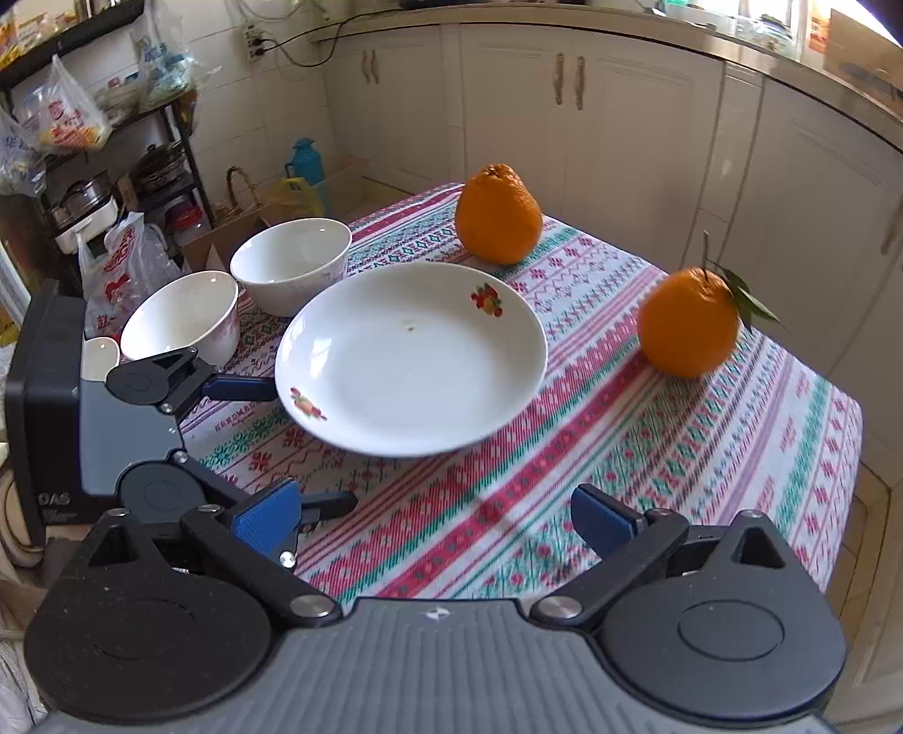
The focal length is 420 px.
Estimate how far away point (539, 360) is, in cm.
26.3
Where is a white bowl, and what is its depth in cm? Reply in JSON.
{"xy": [293, 261], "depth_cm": 37.4}
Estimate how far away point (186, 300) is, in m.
0.323
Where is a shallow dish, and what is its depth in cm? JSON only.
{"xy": [415, 358], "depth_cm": 31.0}
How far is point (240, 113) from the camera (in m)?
1.318
